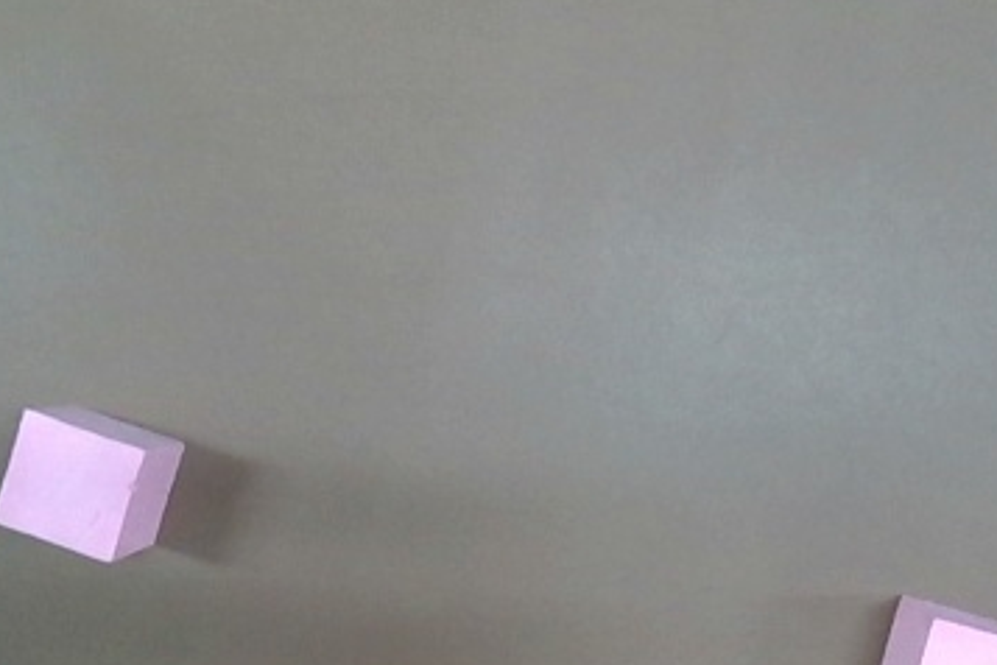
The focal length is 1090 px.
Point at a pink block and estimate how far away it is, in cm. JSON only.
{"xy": [90, 476], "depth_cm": 52.9}
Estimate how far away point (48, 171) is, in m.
0.581
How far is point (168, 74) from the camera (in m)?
0.579
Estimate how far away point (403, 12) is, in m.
0.579
